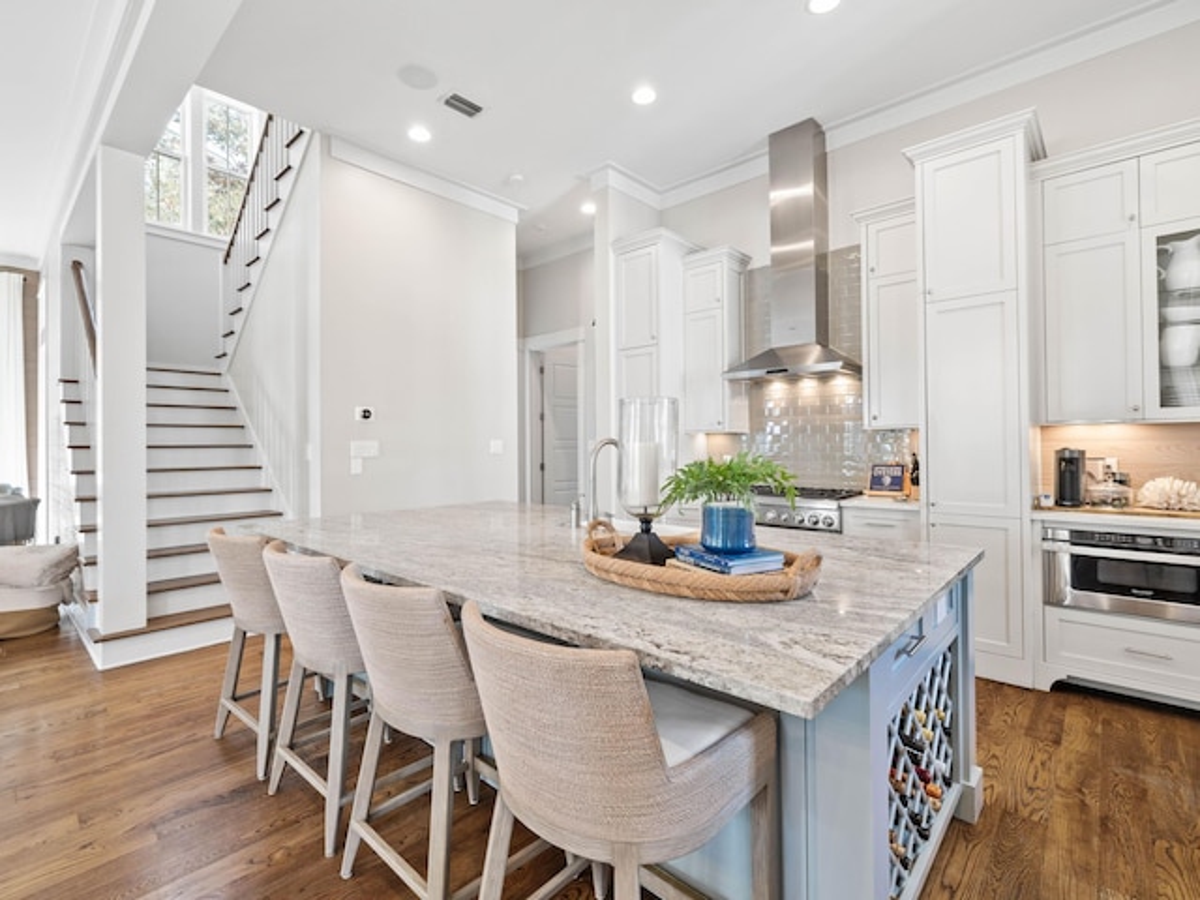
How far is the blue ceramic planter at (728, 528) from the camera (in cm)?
139.9
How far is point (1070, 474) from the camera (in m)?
2.91
